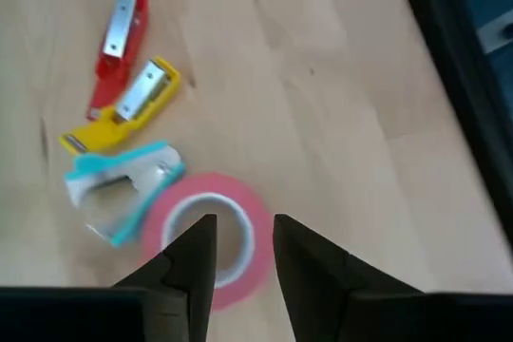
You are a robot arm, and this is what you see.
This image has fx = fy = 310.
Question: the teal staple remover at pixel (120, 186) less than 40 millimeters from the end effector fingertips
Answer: Nope.

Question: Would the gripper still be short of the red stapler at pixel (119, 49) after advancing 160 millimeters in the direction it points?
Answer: Nope.

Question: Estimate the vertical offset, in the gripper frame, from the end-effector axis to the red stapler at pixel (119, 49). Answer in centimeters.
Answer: up: 6

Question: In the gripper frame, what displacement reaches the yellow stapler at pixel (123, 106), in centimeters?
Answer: left: 6 / up: 3 / forward: 7

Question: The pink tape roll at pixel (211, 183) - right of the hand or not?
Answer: Nope.

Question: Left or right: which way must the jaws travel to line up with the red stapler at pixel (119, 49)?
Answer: left

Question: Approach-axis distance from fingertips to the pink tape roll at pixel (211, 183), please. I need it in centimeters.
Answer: 6

